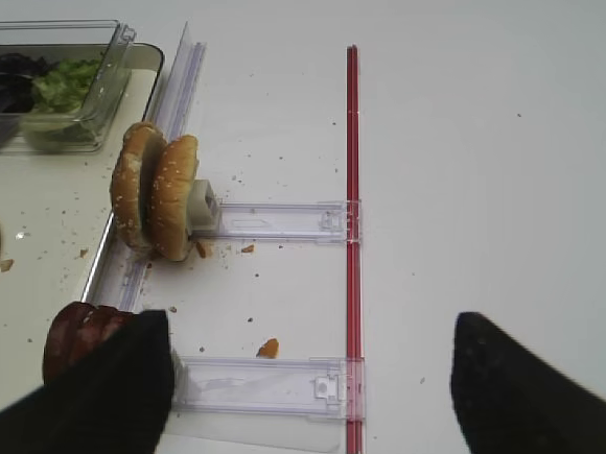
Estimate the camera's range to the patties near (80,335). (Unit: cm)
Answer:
approximately 30 centimetres
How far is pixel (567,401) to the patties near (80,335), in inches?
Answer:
approximately 11 inches
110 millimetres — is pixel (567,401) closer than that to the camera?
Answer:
yes
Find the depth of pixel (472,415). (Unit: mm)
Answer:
approximately 107 millimetres
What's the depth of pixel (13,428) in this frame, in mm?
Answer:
approximately 74 millimetres
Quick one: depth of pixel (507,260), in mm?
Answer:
approximately 382 millimetres
